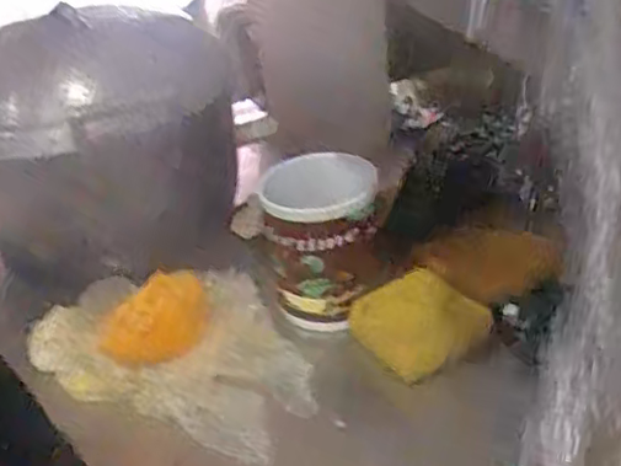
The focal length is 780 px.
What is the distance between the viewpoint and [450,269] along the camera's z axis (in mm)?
534

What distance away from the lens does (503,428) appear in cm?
47.8

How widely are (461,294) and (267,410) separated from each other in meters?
0.149

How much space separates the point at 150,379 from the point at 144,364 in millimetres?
11

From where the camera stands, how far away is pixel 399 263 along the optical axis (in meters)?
0.528

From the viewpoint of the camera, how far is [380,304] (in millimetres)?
527

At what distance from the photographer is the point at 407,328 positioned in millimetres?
527

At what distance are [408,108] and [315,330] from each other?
1.074 feet

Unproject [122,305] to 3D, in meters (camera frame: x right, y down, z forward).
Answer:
(-0.128, 0.050, 0.536)

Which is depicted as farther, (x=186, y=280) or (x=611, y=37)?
(x=611, y=37)

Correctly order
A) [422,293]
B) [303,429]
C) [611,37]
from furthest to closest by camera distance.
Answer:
[611,37] > [422,293] > [303,429]

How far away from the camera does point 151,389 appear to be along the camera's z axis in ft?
1.603

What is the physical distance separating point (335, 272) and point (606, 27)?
1.040 feet

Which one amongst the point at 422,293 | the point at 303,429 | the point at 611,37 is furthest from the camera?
the point at 611,37

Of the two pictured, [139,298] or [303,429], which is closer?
[303,429]

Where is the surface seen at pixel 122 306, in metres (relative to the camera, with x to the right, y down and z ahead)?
(-0.128, 0.050, 0.534)

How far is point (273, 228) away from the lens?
1.717ft

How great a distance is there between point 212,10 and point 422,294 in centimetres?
36.4

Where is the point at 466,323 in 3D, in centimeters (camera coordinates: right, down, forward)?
(10.3, 6.0, 51.5)

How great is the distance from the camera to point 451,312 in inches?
20.42

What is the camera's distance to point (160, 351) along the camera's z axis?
50.2 cm

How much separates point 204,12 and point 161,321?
1.094ft

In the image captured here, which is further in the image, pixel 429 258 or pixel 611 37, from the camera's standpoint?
pixel 611 37
